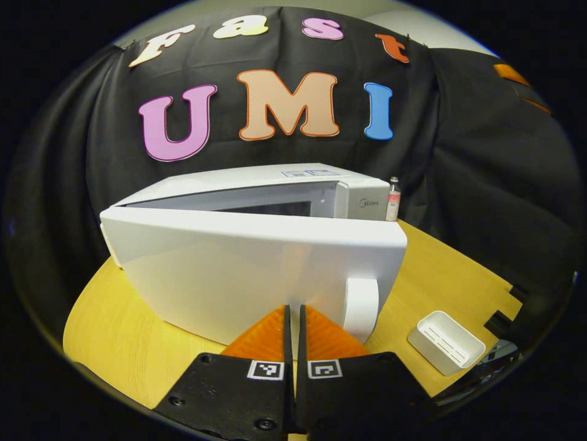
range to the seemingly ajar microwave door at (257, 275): 0.135 metres
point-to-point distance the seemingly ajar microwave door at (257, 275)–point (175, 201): 0.161 metres
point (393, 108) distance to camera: 0.618 metres
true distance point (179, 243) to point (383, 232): 0.148 metres
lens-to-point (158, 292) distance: 0.180 metres
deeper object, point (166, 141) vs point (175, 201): point (166, 141)
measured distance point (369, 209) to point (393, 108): 0.705 metres
